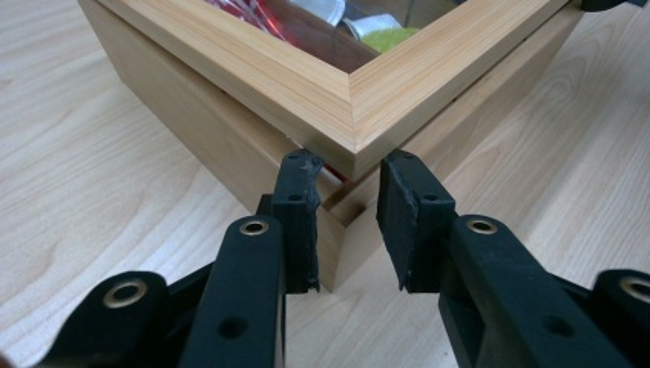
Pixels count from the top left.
Could you estimate how far the spot at pixel x=529, y=204 is from the camera in centimetres? Roughly 20.4cm.
Compute the depth of the spot at pixel x=520, y=46 in camera coordinates. Measure in centimetres. It's about 17.3cm away.
Tell me the distance from the viewpoint to the spot at pixel x=480, y=336. Measure in centimetres. Somewhere near 6.6cm.
